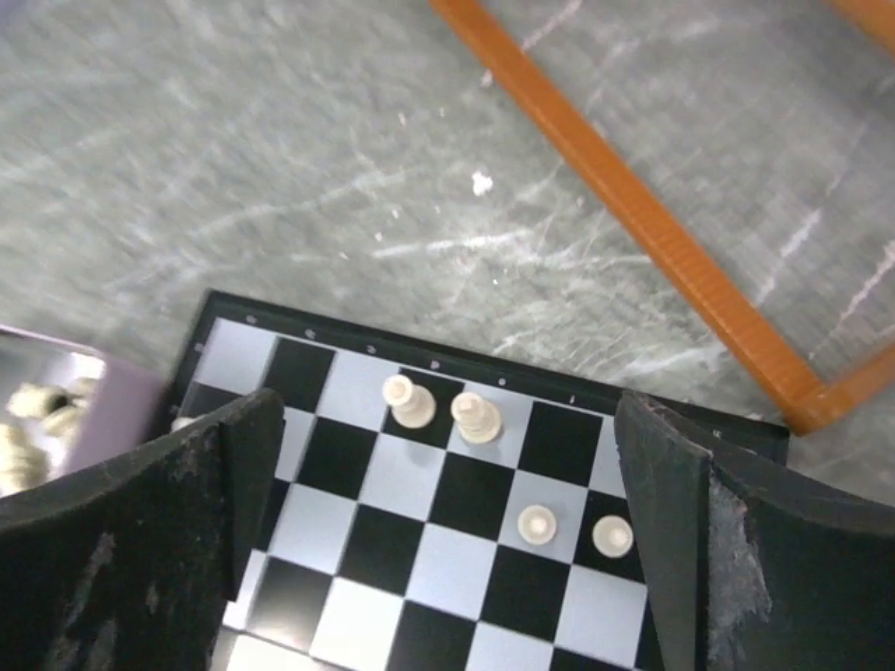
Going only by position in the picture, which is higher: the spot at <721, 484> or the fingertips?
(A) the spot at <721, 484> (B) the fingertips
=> B
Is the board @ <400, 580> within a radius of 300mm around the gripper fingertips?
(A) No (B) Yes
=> B
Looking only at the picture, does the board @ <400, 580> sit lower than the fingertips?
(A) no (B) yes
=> B
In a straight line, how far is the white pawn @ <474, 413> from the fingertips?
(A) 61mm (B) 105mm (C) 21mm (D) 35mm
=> B
